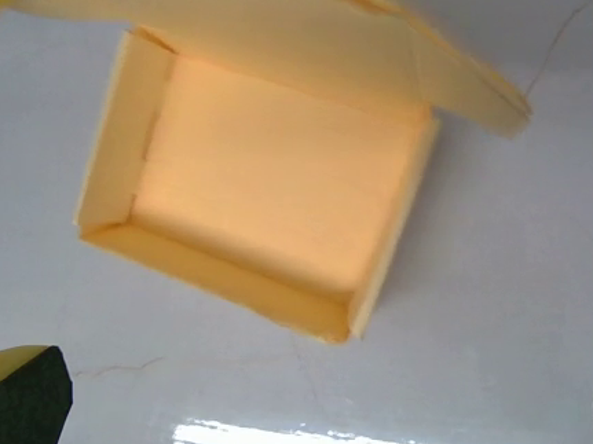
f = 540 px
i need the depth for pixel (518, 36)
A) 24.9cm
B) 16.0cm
A
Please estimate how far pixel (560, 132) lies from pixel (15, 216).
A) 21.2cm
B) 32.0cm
B
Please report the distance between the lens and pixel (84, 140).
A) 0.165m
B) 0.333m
B
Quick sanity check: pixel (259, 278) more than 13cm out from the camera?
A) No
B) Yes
B
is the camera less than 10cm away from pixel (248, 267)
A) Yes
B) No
B
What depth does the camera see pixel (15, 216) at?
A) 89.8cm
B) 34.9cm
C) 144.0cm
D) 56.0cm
B
